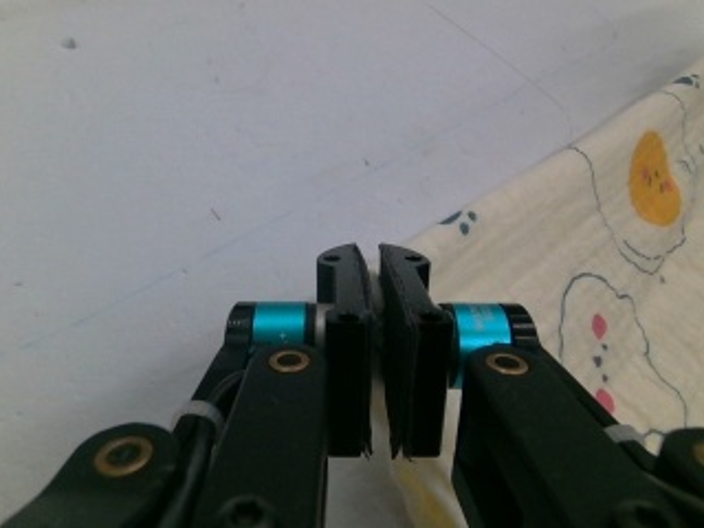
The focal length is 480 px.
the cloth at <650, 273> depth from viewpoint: 0.194 m
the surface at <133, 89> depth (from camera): 0.179 m
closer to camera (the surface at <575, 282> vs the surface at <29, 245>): The surface at <29, 245>
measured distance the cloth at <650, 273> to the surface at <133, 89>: 0.214 m
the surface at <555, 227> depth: 0.180 m
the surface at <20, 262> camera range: 0.128 m
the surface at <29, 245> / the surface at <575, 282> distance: 0.179 m
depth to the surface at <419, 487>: 0.097 m
